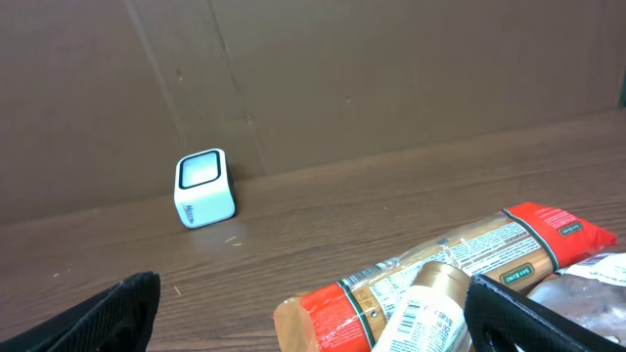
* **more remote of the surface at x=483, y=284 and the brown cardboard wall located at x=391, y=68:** The brown cardboard wall located at x=391, y=68
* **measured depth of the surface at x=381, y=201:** 46.8cm
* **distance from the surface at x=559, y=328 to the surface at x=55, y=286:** 60.1cm
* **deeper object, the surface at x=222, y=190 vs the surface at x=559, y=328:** The surface at x=222, y=190
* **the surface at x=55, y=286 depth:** 46.4cm
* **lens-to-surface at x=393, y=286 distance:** 27.8cm
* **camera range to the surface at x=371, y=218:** 43.7cm
